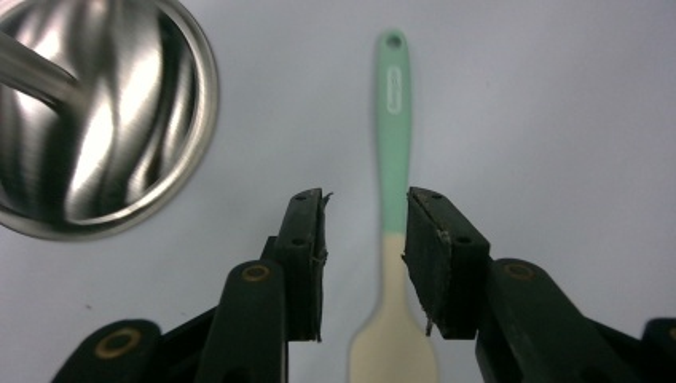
**I need the actual distance from the spot at pixel 632,90 to the spatula seen at 393,216, not the on-screen one. In centimeters, please. Answer in JSON.**
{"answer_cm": 13.8}

**what is distance of the spatula seen at 393,216 to the camera
In centimeters, please. Answer in JSON.**
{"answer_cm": 17.1}

**Distance from camera to the spot at pixel 375,203: does it exceed 10 centimetres? Answer in JSON.**
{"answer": true}

**Guess how far the spot at pixel 635,326 is from the lens. In centimeters, please. Answer in JSON.**
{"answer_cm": 16.2}

**In this picture, how far from the camera is the spot at pixel 632,90, in centimeters? Answer in JSON.**
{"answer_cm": 17.4}

**Give the depth of the spot at pixel 188,120 relative to the camera. In centimeters, please. Answer in JSON.**
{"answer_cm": 17.8}

**Find the depth of the spot at pixel 608,300. In centimeters, please. Answer in JSON.**
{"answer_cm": 16.3}

**what is distance of the spot at pixel 378,363 to the camera
In centimeters, please. Answer in JSON.**
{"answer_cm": 16.3}

